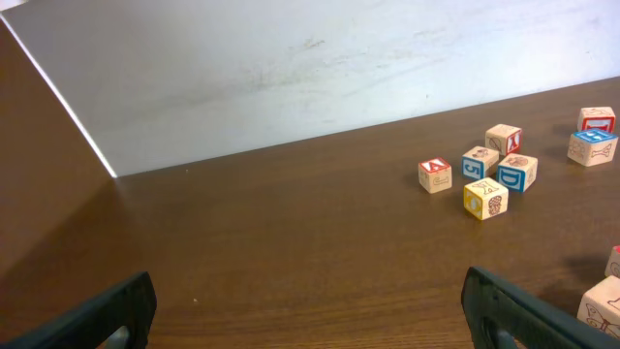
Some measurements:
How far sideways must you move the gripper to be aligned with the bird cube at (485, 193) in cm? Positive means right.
18.2
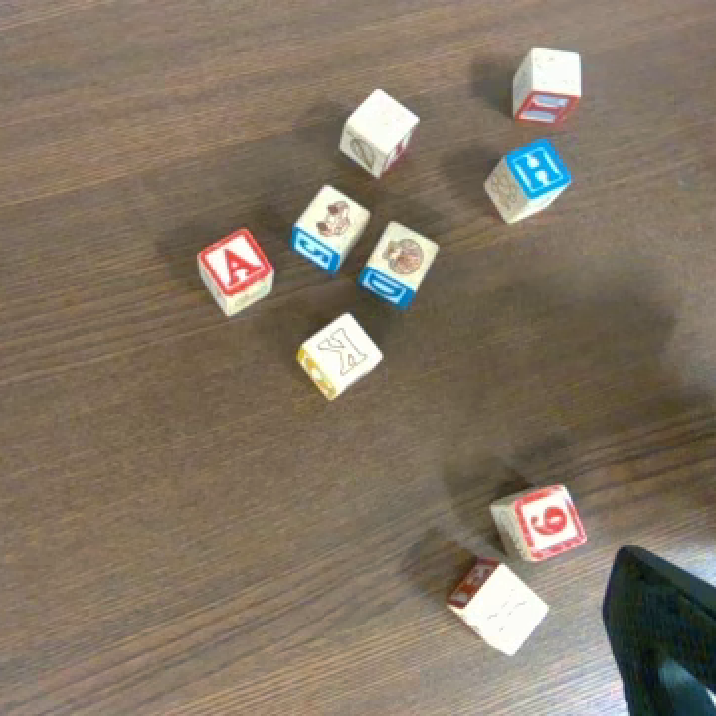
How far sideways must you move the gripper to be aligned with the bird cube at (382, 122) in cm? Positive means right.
5.1
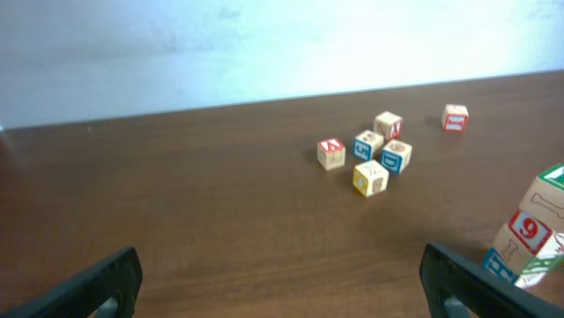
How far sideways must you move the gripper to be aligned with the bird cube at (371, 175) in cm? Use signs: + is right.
10.8
